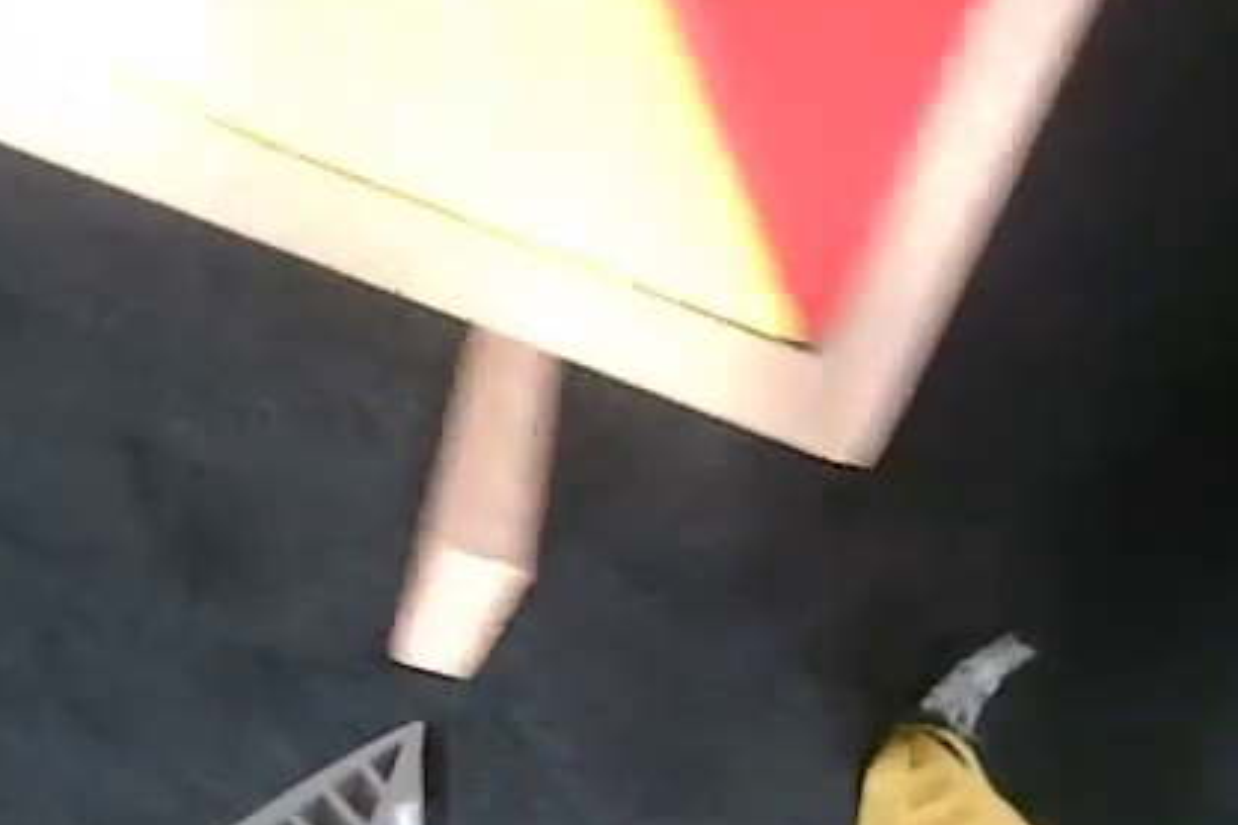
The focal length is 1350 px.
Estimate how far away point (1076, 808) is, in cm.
17.2
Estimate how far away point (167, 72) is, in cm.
14.4
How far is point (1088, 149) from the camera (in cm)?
14.4
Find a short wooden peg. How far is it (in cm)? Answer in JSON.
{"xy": [482, 503], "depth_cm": 14.7}
